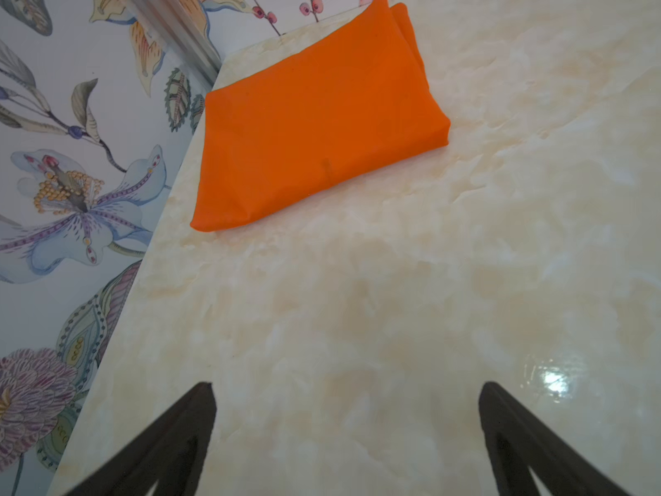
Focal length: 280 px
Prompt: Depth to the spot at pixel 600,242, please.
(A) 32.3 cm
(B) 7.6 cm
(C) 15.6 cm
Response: (C)

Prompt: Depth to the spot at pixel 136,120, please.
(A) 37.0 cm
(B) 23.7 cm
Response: (A)

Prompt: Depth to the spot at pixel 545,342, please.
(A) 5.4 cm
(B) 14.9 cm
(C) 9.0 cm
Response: (B)

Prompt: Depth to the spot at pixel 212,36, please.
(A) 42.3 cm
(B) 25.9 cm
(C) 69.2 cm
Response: (A)

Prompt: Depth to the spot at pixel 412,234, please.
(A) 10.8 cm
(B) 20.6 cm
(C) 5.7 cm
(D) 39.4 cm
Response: (B)

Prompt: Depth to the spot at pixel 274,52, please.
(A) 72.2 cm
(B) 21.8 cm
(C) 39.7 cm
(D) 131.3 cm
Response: (C)

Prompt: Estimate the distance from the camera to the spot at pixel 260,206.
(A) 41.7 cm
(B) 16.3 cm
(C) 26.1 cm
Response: (C)

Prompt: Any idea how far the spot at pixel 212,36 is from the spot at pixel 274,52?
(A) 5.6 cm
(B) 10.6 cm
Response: (B)

